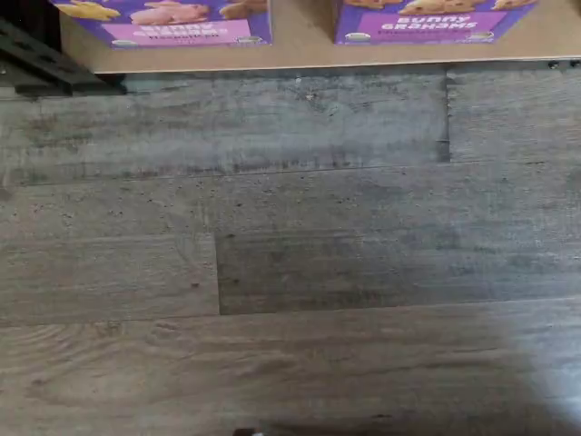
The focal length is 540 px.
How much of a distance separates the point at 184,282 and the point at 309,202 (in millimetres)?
150

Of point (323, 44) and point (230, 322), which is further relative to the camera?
point (230, 322)

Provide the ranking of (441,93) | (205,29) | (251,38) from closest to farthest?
(205,29), (251,38), (441,93)

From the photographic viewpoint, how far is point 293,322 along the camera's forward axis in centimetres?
55.7

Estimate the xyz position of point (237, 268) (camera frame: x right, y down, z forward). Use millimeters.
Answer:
(-62, 41, 556)

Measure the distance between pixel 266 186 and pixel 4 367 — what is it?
1.063 feet

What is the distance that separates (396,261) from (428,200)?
0.069m

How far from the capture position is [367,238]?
553mm

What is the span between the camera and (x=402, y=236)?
21.77 inches

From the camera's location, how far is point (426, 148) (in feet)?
1.806

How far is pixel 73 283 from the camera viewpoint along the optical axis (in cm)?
55.8

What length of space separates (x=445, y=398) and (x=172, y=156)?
368mm

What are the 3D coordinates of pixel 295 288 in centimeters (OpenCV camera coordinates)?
(-0.3, 6.1, 55.6)

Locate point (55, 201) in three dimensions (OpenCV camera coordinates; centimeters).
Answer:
(-24.4, -2.7, 55.5)

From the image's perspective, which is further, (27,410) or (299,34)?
(27,410)

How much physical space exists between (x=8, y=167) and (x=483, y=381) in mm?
525

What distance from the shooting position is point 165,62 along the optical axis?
1.574 feet

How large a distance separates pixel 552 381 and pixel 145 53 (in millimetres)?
502

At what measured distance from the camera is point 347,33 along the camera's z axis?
0.442m

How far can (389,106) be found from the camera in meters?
0.550

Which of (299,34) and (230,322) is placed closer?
(299,34)

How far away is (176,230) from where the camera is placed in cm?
55.5

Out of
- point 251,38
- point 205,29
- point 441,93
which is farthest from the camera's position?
point 441,93
